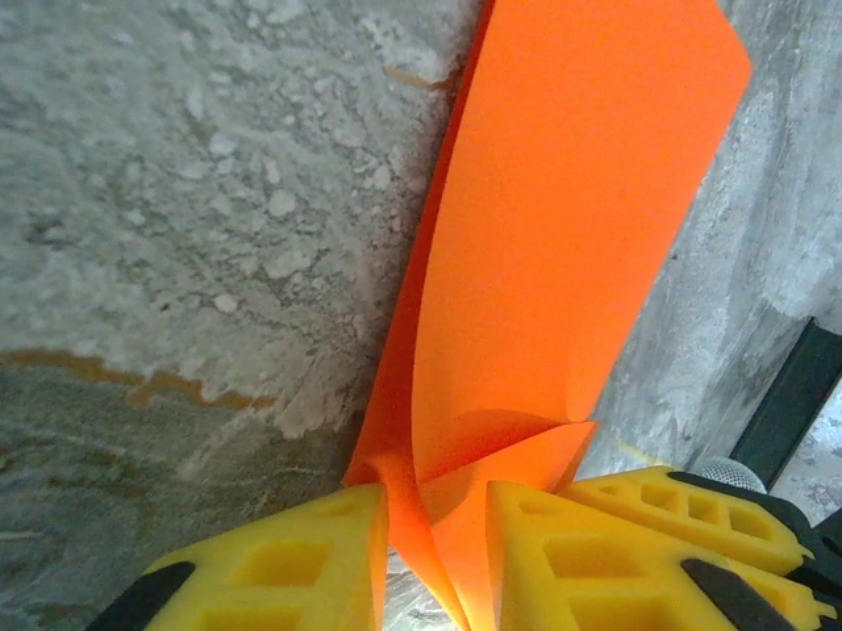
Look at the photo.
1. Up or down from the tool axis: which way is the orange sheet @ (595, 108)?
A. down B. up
B.
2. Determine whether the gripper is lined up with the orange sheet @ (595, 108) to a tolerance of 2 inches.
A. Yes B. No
B.
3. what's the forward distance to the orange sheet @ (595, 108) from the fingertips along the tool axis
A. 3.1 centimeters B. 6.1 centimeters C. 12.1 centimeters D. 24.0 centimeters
A.
